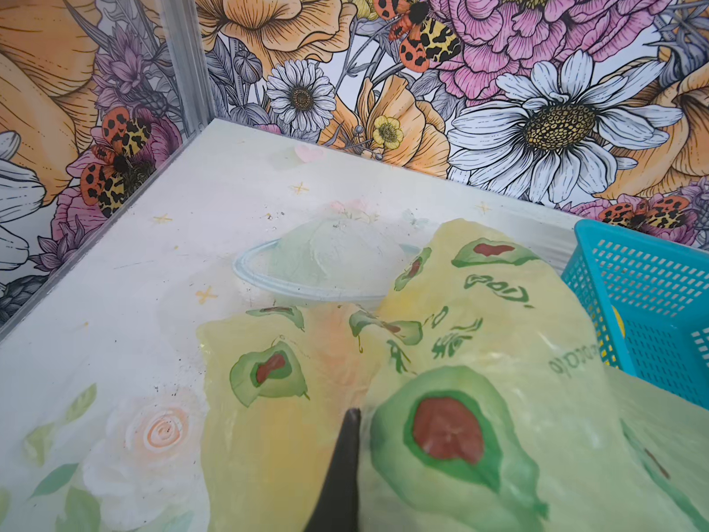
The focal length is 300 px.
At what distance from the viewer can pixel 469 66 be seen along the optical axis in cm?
45.2

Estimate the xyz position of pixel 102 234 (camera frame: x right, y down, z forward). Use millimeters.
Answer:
(-317, -38, 385)

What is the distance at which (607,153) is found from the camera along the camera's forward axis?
502 mm

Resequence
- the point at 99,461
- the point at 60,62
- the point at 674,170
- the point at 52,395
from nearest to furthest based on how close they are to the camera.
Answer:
the point at 99,461 → the point at 52,395 → the point at 60,62 → the point at 674,170

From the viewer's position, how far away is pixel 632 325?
0.43 m

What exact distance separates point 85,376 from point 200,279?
13.1 centimetres

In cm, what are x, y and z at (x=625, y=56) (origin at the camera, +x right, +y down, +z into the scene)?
(38.7, -27.9, 40.4)

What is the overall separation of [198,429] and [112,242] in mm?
249

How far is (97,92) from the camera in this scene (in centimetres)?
38.3

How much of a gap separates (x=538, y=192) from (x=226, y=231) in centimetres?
57.7

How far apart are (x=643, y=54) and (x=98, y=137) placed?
75.6 centimetres

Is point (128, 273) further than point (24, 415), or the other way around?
point (128, 273)

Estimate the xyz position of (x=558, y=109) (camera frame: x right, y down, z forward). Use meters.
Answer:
(0.332, -0.239, 0.469)

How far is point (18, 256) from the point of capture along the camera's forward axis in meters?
0.35

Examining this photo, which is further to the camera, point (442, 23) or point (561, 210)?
point (561, 210)

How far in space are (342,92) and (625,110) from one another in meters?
0.46

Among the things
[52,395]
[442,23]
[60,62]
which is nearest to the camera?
[52,395]

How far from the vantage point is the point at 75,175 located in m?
0.38

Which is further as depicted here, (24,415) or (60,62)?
(60,62)

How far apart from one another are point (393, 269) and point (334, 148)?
30.4 centimetres

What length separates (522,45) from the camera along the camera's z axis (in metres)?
0.42

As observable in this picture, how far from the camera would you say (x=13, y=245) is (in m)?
0.34

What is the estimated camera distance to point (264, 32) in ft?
1.55
